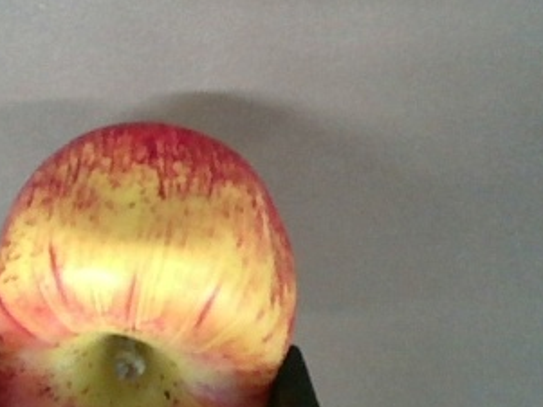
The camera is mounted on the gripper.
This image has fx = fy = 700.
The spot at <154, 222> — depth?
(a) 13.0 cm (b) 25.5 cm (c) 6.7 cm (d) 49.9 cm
a
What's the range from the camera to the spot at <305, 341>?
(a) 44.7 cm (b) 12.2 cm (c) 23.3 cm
c
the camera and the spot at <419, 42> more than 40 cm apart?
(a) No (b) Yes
a
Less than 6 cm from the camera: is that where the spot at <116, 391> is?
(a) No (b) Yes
a
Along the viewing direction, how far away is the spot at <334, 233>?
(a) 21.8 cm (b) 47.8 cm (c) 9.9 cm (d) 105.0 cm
a
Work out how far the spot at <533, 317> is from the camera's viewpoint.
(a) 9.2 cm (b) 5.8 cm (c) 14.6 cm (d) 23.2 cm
d
